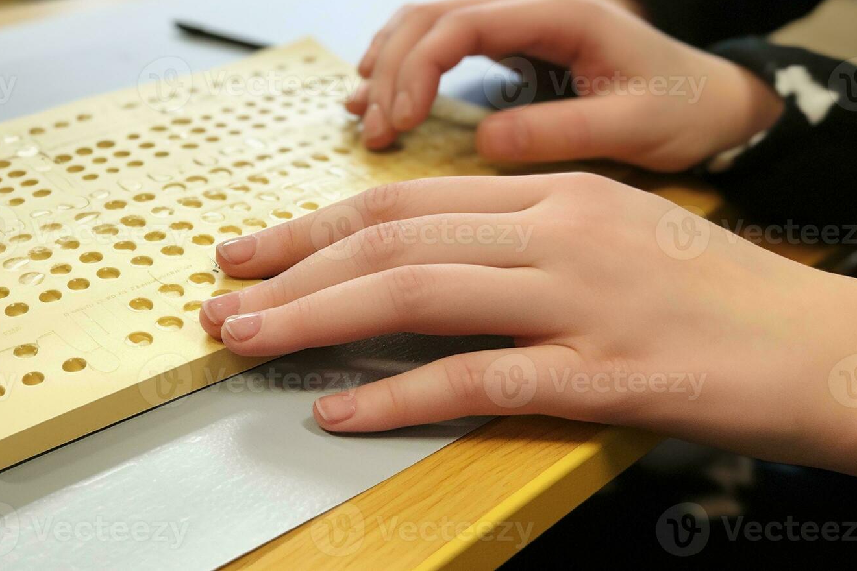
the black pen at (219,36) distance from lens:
601 millimeters
